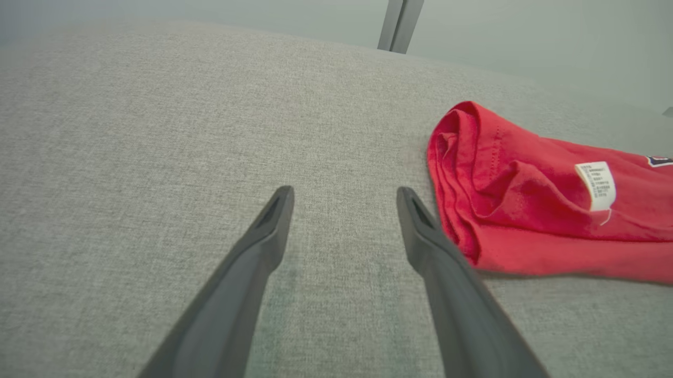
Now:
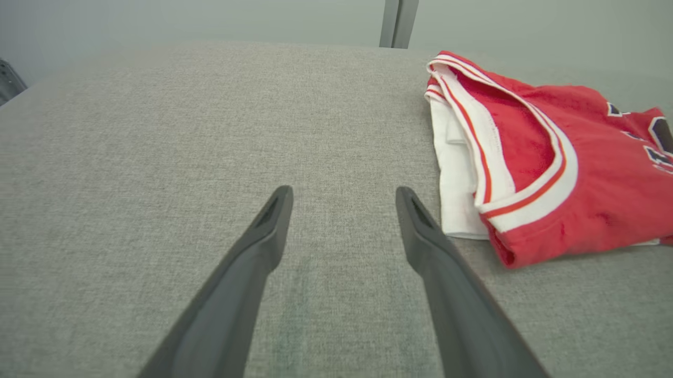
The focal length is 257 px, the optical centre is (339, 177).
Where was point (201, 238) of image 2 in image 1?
[157, 257]
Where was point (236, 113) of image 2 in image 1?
[217, 107]
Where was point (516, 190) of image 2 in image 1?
moved
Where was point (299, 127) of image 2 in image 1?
[287, 130]
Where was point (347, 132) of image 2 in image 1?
[339, 141]
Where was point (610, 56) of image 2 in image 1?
[600, 83]
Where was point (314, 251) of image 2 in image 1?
[291, 281]
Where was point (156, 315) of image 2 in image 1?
[94, 351]
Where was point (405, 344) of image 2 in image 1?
out of view
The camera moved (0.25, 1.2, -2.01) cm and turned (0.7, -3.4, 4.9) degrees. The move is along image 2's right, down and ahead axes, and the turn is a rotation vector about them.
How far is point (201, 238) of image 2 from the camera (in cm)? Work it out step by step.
Same point in image 1: (157, 257)
Lens distortion: small
With the camera's turn undone = (157, 257) rotated by (-0.7, 3.4, -4.9) degrees = (186, 271)
Disparity in y = 271 − 238 = 33 px
Pixels from centre = 271 − 177 = 94 px
Depth = (focal length × move down − pixels from centre × move ahead) ÷ disparity = (257 × 1.2 − 94 × (-2.01)) ÷ 33 = (308.4 − (-188.94)) ÷ 33 = 497.34 ÷ 33 = 15.1 cm
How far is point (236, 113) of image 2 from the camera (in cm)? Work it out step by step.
Same point in image 1: (217, 107)
Lens distortion: small
With the camera's turn undone = (217, 107) rotated by (-0.7, 3.4, -4.9) degrees = (230, 122)
Disparity in y = 122 − 113 = 9 px, too small to triangulate
Estimated depth ≈ 22.0 cm
